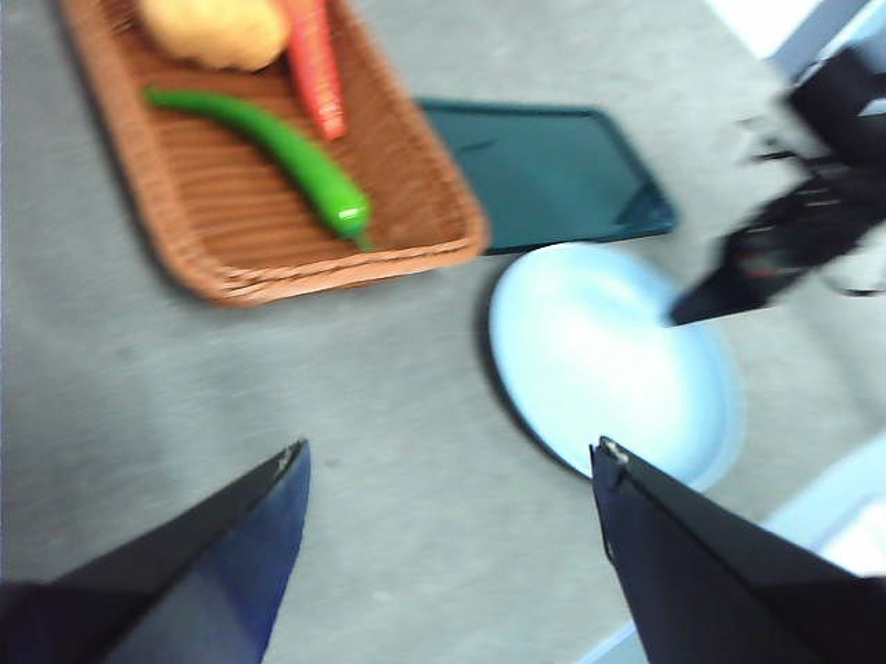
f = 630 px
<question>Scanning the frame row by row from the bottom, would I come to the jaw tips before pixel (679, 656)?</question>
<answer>no</answer>
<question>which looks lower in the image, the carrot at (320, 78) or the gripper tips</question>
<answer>the gripper tips</answer>
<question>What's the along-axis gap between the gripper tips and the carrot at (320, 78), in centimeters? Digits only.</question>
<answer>36.8</answer>
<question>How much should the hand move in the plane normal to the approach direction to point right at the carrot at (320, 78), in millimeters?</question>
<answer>left: 94, then up: 85</answer>
